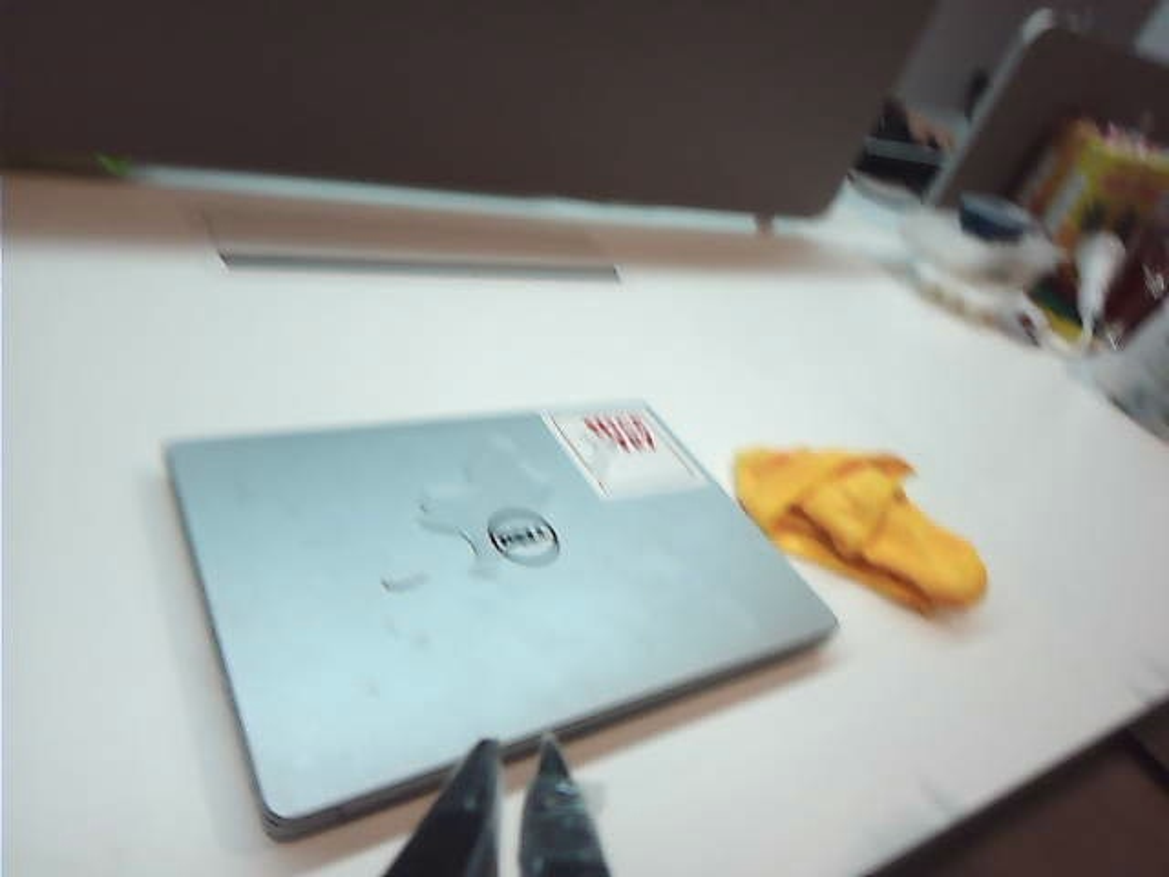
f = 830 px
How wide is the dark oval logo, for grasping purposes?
3.9 cm
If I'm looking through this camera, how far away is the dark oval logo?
46.6 cm
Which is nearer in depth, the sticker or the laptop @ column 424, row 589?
The laptop
